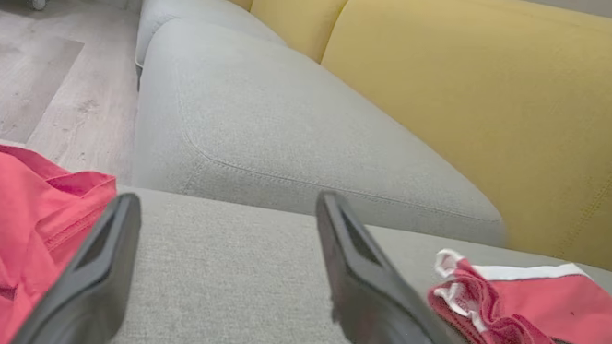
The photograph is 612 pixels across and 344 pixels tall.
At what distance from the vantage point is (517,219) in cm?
82.2

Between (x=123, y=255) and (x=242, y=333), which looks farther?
(x=242, y=333)

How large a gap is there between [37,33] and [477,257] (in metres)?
2.111

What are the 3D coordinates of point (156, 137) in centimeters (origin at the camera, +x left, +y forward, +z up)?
(23.0, 67.1, 5.3)

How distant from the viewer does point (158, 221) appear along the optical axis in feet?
1.043

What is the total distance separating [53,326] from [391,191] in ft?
2.059

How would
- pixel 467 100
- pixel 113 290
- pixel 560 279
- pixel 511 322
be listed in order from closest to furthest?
pixel 113 290 → pixel 511 322 → pixel 560 279 → pixel 467 100

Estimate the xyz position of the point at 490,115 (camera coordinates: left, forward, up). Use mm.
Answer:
(-344, 924, 107)

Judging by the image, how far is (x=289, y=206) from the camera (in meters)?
0.594

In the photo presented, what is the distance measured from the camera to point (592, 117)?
757 millimetres

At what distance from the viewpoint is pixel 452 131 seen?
39.52 inches

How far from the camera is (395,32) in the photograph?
127.7 cm

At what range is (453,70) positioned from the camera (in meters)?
1.047

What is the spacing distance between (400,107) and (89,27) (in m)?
1.922

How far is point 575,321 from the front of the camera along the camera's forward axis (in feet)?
1.090

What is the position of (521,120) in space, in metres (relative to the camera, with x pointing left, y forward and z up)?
(-0.373, 0.865, 0.091)

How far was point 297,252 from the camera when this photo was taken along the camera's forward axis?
348 millimetres

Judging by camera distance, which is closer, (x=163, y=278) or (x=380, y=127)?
(x=163, y=278)

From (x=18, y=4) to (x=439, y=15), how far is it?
7.453ft

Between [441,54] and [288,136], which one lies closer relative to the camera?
[288,136]

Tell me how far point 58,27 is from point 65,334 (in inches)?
97.78

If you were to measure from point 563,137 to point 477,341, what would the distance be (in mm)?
596

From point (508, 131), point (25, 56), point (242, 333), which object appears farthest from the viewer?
point (25, 56)
